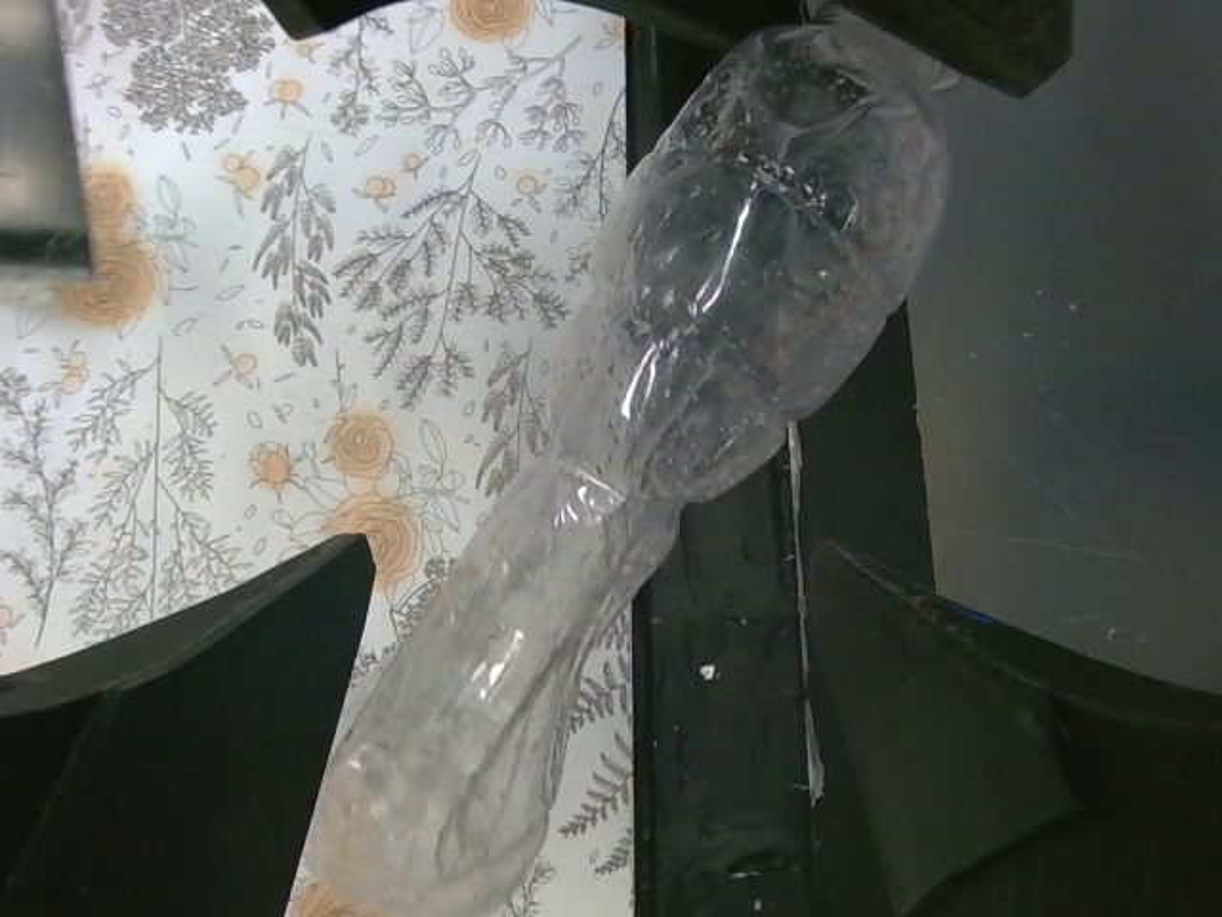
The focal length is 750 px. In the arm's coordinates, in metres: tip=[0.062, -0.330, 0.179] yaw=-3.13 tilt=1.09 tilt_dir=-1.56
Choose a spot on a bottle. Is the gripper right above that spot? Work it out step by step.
Bottle: pixel (766, 239)
Spot straight below the gripper: (589, 556)
Offset right in the image ≈ 0.025 m
Offset up in the image ≈ 0.041 m
Image right, in the arm's axes = (cos(yaw), sin(yaw)) = (cos(-3.13), sin(-3.13)) = (-1.000, -0.012)
Image up, in the arm's axes = (-sin(yaw), cos(yaw)) = (0.012, -1.000)
Move = offset right × image right + offset up × image up = 0.025 × (-1.000, -0.012) + 0.041 × (0.012, -1.000) = (-0.025, -0.041) m
Goal = tip + move = (0.062, -0.330) + (-0.025, -0.041) = (0.037, -0.371) m
Distance to move = √((-0.025)² + (-0.041)²) = 0.048 m
Lined up (within 0.02 m)? 0.048 ≥ 0.02, so no
